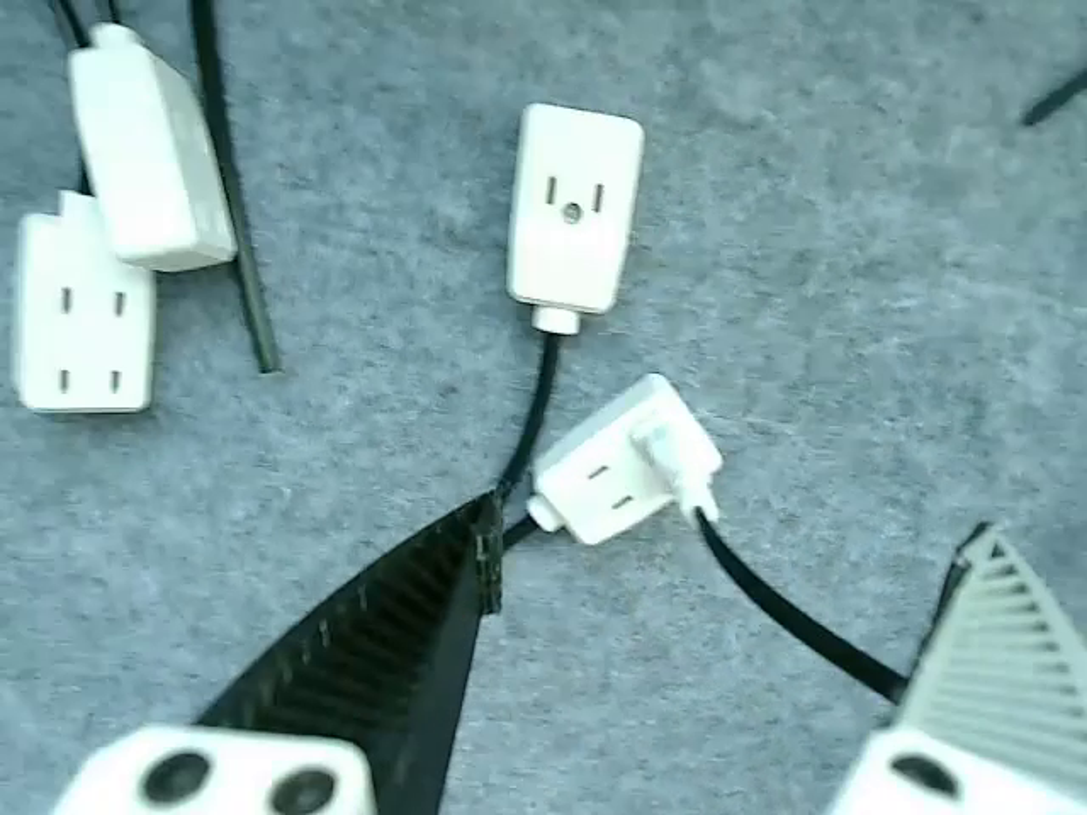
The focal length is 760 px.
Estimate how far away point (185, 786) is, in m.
0.072
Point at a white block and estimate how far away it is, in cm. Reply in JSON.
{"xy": [143, 153], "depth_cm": 17.4}
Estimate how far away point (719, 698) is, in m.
0.264
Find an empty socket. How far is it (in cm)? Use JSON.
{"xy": [574, 206], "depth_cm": 19.1}
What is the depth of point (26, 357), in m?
0.193
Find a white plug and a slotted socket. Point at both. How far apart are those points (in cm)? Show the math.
White plug: at (675, 455), depth ≈ 20.2 cm
Slotted socket: at (73, 331), depth ≈ 19.1 cm
Gap in the image plane ≈ 15.4 cm
Depth gap = 20.2 − 19.1 = 1.1 cm
Straight-line distance = √(gap in the image plane² + depth gap²) = √(15.4² + 1.1²) = 15.4 cm
